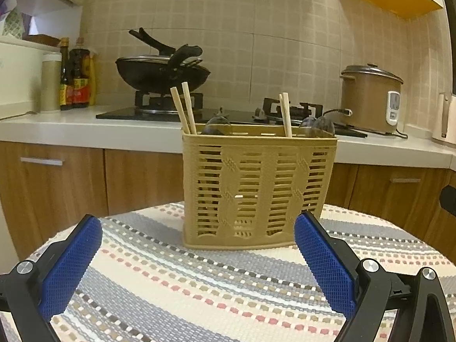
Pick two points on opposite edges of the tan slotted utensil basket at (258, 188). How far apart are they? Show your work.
Actual size ≈ 16.1 cm
Edge pixels: (259, 125), (259, 248)
Size in the image = 248 − 125 = 123 px
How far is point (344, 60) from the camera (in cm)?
96.4
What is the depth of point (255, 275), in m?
0.235
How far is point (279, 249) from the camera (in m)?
0.279
